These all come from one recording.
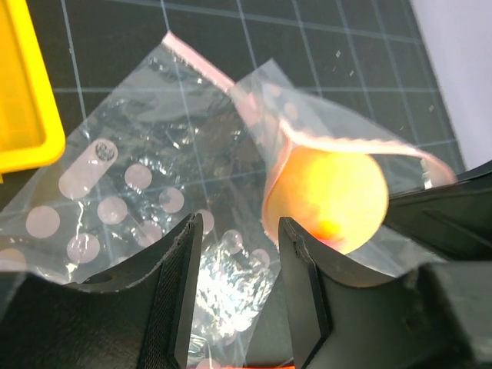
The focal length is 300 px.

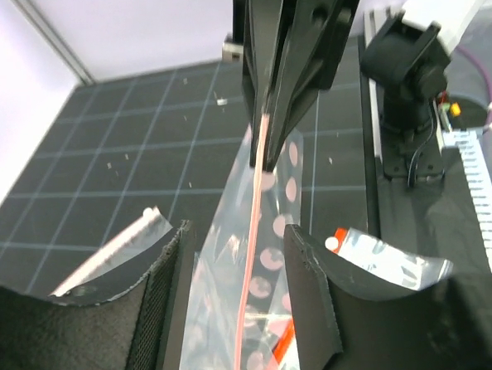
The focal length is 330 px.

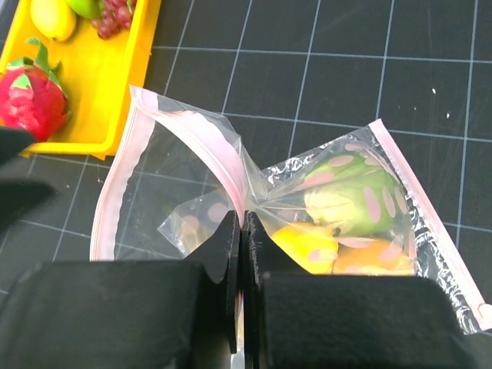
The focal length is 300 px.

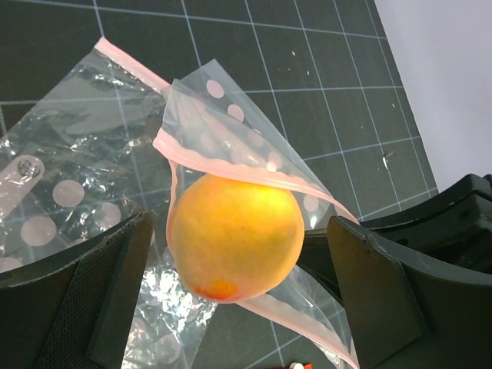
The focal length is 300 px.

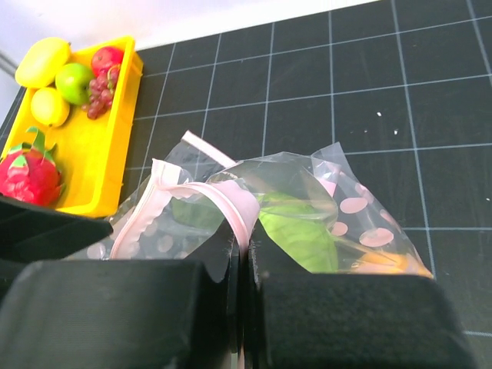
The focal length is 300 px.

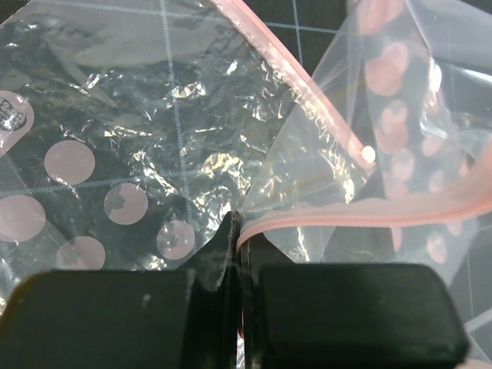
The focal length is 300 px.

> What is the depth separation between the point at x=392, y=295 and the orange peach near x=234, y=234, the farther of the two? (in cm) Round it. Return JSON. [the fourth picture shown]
{"value_cm": 6}
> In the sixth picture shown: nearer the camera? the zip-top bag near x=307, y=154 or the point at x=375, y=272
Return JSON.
{"value": "point at x=375, y=272"}
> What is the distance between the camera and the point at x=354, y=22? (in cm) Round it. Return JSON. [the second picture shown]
{"value_cm": 66}
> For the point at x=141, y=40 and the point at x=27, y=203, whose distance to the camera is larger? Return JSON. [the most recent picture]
{"value": "point at x=141, y=40"}
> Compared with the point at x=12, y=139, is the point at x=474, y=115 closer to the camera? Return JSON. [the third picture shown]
{"value": false}
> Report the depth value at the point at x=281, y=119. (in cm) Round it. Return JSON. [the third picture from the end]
{"value_cm": 43}
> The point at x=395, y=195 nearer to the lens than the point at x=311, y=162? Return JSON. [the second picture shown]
{"value": true}
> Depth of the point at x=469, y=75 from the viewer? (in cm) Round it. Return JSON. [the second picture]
{"value_cm": 49}
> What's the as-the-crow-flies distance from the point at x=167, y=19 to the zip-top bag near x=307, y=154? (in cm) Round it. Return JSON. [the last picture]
{"value_cm": 14}
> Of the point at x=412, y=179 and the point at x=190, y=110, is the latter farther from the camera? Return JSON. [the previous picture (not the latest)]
{"value": true}
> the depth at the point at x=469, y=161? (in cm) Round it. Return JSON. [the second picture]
{"value_cm": 41}
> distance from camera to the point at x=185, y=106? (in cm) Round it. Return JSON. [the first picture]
{"value_cm": 34}
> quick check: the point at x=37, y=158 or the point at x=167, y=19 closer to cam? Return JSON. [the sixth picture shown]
{"value": "point at x=37, y=158"}
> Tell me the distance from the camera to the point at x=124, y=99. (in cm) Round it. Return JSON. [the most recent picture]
{"value_cm": 19}
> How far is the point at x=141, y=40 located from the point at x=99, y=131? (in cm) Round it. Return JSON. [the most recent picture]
{"value_cm": 7}
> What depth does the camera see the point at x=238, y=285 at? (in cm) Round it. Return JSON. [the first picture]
{"value_cm": 32}
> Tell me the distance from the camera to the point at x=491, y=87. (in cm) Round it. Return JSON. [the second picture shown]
{"value_cm": 46}
